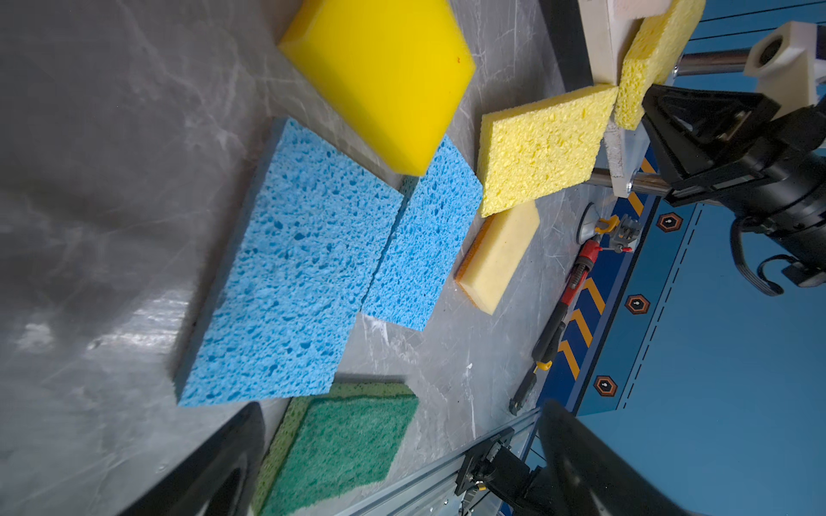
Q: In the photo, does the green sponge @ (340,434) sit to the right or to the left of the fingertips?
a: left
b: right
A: a
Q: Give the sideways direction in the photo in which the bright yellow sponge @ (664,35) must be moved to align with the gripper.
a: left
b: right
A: a
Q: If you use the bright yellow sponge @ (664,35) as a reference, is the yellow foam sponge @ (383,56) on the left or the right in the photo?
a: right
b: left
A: b
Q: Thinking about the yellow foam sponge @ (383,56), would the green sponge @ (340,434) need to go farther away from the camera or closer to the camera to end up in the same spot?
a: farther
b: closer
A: b
